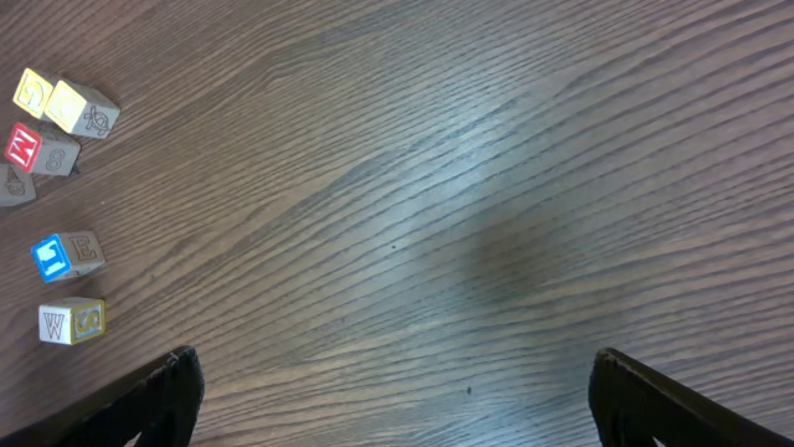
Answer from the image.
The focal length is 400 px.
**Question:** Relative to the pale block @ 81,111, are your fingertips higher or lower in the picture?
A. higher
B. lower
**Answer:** B

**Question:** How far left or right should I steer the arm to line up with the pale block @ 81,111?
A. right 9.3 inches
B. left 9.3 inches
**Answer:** B

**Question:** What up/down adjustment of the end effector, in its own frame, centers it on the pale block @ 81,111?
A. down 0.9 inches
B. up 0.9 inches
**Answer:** B

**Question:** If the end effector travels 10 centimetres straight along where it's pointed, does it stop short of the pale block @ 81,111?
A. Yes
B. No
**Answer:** A

